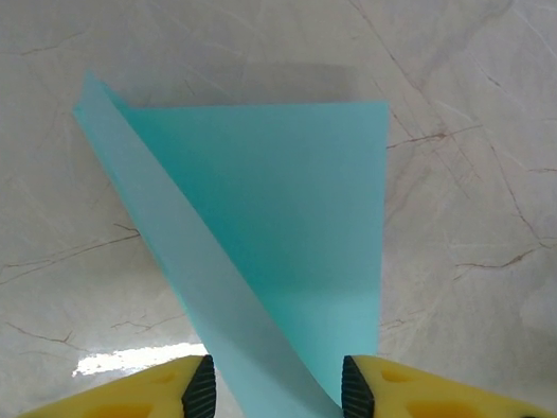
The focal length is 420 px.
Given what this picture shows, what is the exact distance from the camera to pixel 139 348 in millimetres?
125

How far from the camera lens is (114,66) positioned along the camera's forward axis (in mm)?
110

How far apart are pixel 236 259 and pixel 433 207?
6.6cm

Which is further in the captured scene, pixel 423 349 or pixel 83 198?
pixel 423 349

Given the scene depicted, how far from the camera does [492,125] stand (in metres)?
0.134

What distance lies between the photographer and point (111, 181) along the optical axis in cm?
11.5

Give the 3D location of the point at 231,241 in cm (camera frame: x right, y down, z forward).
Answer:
(-1.4, 1.0, 12.2)

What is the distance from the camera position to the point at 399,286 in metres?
0.138

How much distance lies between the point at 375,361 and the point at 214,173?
6.5 cm

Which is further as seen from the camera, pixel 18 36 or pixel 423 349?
pixel 423 349

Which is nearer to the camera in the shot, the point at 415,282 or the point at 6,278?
the point at 6,278

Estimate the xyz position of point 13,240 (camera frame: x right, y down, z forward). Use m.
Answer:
(-0.073, 0.009, 0.113)

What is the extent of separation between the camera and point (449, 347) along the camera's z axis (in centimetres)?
14.7

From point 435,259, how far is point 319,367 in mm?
53

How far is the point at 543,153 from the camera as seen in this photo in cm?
13.9

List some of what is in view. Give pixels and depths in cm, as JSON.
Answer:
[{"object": "folded paper", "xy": [291, 207], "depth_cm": 12.3}]

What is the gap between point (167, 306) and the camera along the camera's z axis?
0.409 feet
